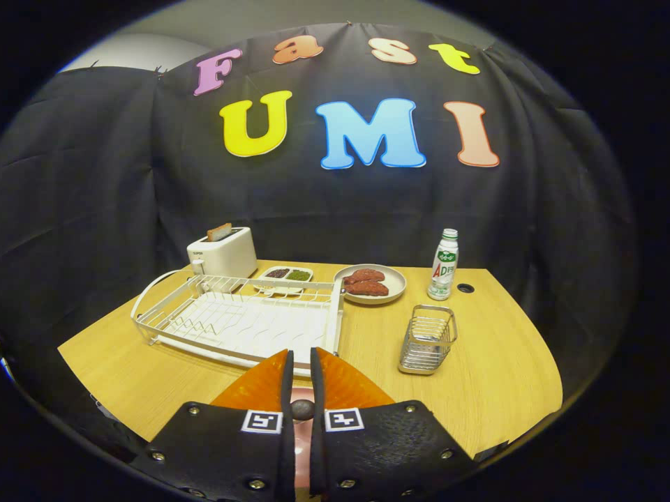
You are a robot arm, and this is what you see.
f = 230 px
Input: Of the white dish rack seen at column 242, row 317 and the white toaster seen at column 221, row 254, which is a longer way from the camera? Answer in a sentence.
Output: Depth comparison of the white dish rack seen at column 242, row 317 and the white toaster seen at column 221, row 254: the farther is the white toaster.
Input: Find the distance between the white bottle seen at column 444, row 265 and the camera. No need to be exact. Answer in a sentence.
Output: The white bottle seen at column 444, row 265 lies at roughly 0.50 m from the camera.
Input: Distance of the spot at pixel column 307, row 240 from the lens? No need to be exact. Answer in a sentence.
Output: The estimated depth of the spot at pixel column 307, row 240 from the camera is 0.81 m.
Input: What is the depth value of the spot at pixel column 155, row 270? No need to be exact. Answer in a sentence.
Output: The z-distance from the camera to the spot at pixel column 155, row 270 is 0.85 m.
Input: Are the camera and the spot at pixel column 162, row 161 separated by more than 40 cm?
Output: Yes.
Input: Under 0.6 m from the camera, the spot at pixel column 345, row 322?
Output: Yes.
